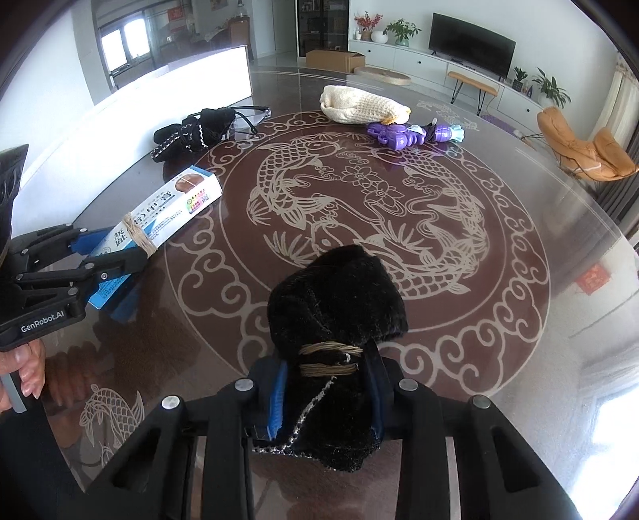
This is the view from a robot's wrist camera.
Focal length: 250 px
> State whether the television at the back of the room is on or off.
Off, with a dark screen.
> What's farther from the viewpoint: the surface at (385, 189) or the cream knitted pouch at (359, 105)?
cream knitted pouch at (359, 105)
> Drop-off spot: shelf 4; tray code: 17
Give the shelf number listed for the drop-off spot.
The drop-off spot is shelf 4.
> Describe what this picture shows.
Black grippers hold a bundled black fuzzy item above a round, glossy table with a dragon-like design, with a blue-and-white box and other small bundled items on it, in a bright living room.
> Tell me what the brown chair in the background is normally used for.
It is normally used for sitting on.
